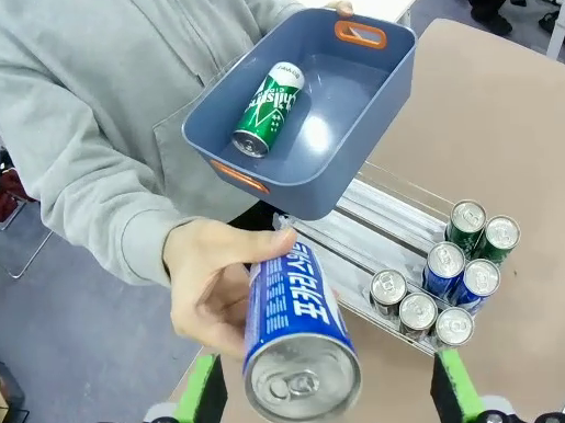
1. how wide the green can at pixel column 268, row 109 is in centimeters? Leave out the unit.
5.1
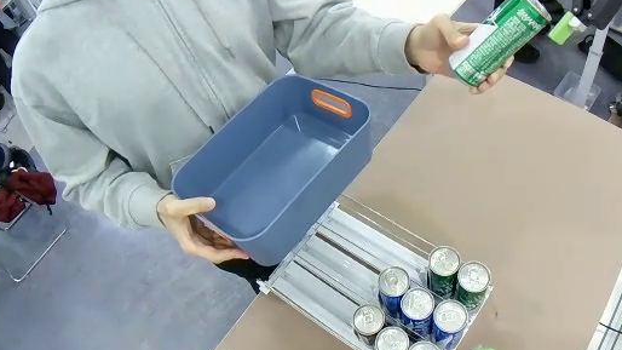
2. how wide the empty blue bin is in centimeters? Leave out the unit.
29.1
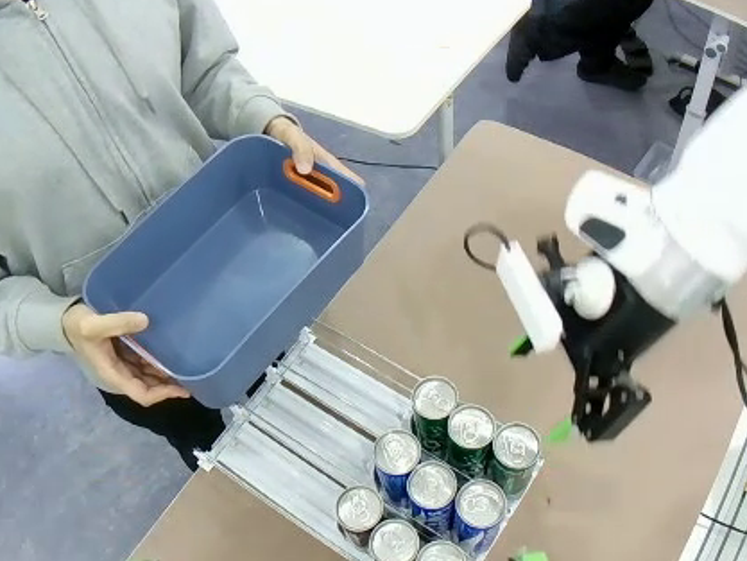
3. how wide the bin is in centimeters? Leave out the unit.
27.3
